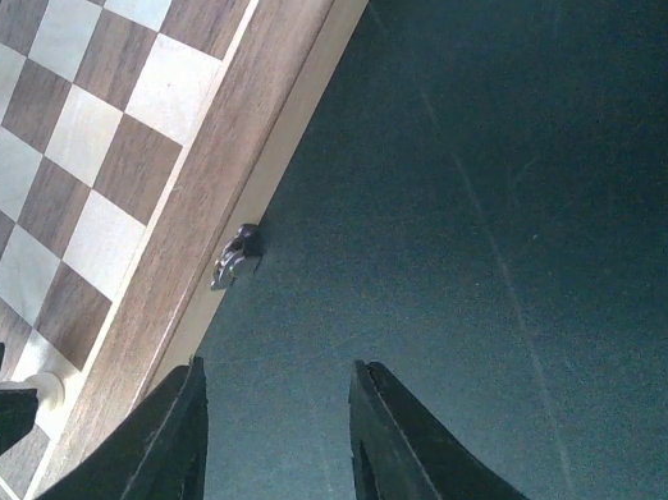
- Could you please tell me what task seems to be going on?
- Possibly handling a chessboard's latch
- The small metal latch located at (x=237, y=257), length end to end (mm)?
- 25 mm
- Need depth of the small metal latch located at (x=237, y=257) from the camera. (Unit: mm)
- 169 mm
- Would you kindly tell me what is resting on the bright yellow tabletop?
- The tabletop is dark, not yellow; a wooden board is on it.
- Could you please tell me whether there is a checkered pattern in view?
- Yes, there is a checkered pattern in view.
